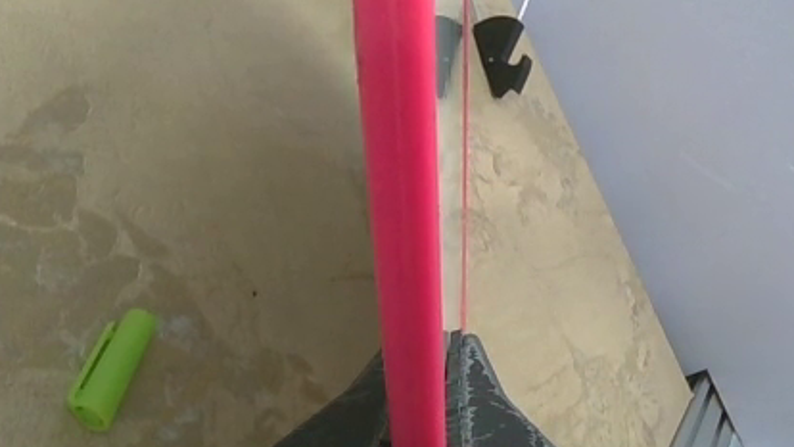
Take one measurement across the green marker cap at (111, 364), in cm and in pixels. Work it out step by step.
Actual span ≈ 4.2 cm
Edge pixels: (83, 423), (139, 310)
Span in pixels = √((139 − 83)² + (423 − 310)²) = 126 px
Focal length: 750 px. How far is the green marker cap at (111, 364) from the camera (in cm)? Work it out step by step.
Depth = focal length × actual span ÷ span in pixels = 750 × 4.2 ÷ 126 = 25.0 cm
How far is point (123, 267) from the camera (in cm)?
26.4
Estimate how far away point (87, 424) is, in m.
0.23
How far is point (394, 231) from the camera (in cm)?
7.1
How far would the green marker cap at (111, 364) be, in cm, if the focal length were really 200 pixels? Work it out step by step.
Depth = focal length × actual span ÷ span in pixels = 200 × 4.2 ÷ 126 = 6.7 cm
